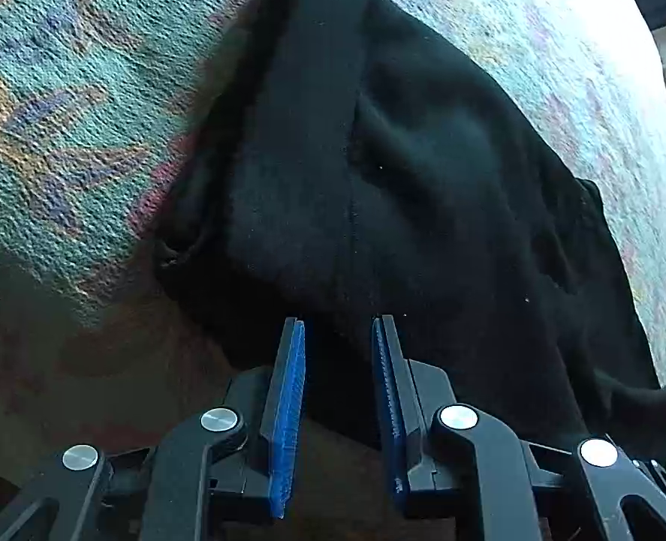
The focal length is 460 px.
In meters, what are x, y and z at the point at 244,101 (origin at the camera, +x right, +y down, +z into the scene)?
(-0.025, -0.047, 0.122)

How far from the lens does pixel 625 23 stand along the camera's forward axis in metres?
0.83

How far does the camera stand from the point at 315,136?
0.420ft

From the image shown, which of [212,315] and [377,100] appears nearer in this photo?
[212,315]

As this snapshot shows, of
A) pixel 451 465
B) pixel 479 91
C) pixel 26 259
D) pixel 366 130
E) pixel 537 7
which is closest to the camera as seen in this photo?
pixel 451 465

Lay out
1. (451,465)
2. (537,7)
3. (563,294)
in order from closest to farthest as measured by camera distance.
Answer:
(451,465), (563,294), (537,7)

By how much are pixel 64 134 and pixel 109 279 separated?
0.04m

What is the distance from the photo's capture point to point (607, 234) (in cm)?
34.1

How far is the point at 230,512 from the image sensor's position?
0.07 metres

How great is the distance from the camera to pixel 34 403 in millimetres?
108

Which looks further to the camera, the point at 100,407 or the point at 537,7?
the point at 537,7

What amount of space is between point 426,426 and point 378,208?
0.263ft

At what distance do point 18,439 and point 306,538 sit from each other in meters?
0.14

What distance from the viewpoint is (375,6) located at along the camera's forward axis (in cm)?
15.8

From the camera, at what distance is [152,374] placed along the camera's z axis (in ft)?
0.41

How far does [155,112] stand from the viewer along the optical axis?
128 mm

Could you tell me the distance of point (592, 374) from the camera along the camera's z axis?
0.29 m

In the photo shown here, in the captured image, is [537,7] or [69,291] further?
[537,7]

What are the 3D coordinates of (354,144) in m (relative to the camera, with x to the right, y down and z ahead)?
(0.007, -0.039, 0.142)

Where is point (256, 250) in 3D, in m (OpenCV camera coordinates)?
(-0.018, -0.004, 0.108)

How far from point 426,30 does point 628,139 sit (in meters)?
0.52

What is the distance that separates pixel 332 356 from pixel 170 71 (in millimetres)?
101

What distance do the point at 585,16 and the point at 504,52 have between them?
390mm
